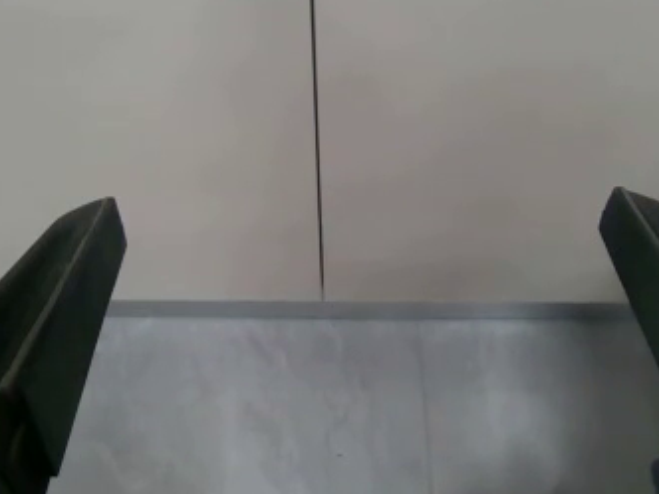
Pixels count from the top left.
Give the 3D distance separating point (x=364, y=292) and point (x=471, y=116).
11.3 inches
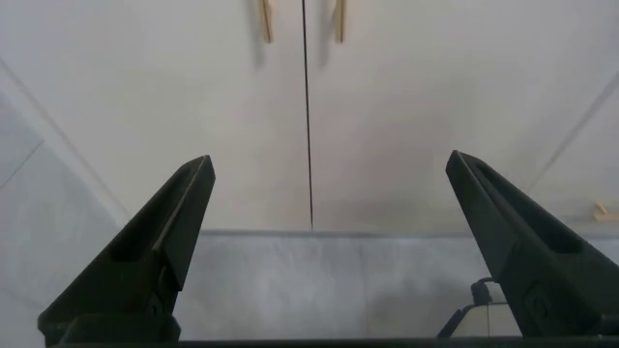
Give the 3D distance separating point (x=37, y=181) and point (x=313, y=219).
20.5 inches
